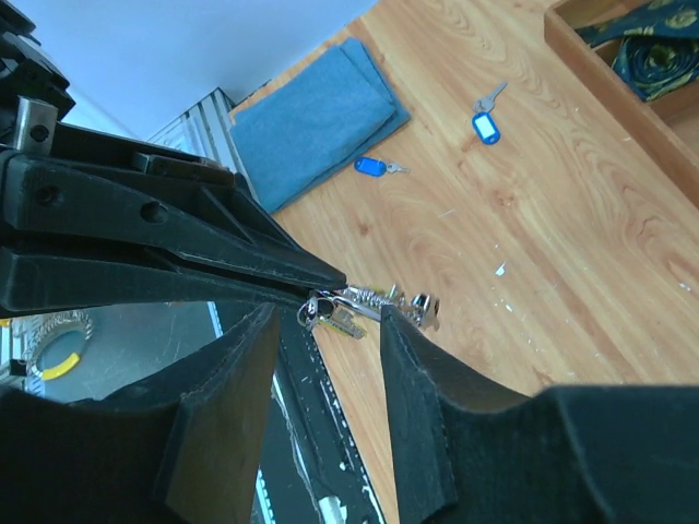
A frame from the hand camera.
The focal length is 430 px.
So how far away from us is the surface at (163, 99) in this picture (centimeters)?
74.4 centimeters.

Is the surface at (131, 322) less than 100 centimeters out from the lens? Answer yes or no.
Yes.

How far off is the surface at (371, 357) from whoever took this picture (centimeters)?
47.9 centimeters.

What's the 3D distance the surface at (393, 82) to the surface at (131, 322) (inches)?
20.9 inches.

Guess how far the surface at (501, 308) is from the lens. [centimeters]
44.1 centimeters.

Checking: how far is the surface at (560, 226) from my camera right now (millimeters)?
444 millimeters.

